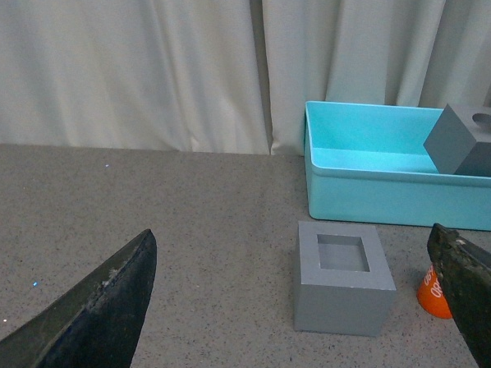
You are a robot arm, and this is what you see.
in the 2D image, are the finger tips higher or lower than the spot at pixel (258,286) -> In the 2D image, the finger tips appear higher than the spot at pixel (258,286).
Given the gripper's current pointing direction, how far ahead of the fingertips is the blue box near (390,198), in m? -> I'd say 0.308m.
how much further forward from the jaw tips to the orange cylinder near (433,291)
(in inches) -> It's 6.9in.
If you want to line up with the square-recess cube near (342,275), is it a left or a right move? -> Going by the photo, right.
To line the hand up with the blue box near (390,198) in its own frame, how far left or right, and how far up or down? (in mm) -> You'd move 179mm right and 191mm down.
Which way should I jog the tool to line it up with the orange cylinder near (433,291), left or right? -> right
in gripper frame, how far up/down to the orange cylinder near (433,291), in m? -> Move 0.227m down.
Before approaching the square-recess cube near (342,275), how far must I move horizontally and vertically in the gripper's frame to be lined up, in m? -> Move the gripper 0.074m right and 0.178m down.
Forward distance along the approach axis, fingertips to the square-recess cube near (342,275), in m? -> About 0.152m.
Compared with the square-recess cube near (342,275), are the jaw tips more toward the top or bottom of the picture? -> The jaw tips are closer to the top edge than the square-recess cube near (342,275).
